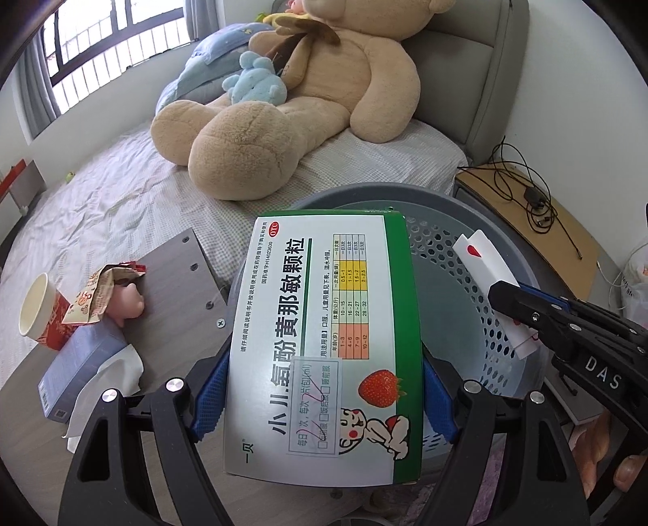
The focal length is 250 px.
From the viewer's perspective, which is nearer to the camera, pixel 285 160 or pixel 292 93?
pixel 285 160

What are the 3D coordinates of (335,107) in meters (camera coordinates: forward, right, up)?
(0.572, 0.029, 0.447)

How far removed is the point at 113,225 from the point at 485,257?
694mm

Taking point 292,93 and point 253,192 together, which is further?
point 292,93

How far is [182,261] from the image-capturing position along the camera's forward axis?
229 millimetres

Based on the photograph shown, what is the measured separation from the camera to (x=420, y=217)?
0.256 m

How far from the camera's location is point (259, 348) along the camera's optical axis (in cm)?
9.3

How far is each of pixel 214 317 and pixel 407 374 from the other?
164mm

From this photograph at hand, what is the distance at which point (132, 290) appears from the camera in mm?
179

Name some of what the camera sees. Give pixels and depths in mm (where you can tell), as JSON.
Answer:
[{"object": "pink toy", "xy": [128, 308], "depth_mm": 172}, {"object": "grey-blue perforated trash basket", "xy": [489, 227], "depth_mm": 203}, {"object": "tissue", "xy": [109, 384]}, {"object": "blue box", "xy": [77, 364]}, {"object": "snack wrapper", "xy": [101, 295]}, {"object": "paper cup", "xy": [39, 312]}]

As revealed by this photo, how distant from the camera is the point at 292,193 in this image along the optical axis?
0.457m

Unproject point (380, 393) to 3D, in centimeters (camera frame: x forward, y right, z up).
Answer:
(8.3, 2.1, -4.6)

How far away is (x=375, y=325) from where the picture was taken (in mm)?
96

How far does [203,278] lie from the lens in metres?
0.216

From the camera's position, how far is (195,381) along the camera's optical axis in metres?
0.075

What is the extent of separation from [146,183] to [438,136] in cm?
85.5

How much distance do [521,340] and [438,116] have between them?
0.775 meters

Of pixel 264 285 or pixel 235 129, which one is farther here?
pixel 235 129
